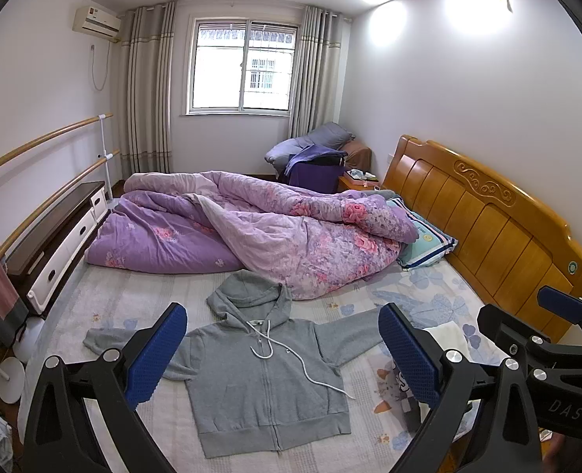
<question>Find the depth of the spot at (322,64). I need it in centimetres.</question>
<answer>265.2 cm.</answer>
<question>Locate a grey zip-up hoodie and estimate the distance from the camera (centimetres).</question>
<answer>(259,381), 63.1 cm</answer>
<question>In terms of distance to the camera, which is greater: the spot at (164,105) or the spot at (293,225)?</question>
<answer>The spot at (164,105).</answer>
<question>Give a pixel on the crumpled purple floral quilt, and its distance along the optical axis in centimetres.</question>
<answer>(267,228), 108.8 cm</answer>
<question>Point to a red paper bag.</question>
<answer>Not found.</answer>
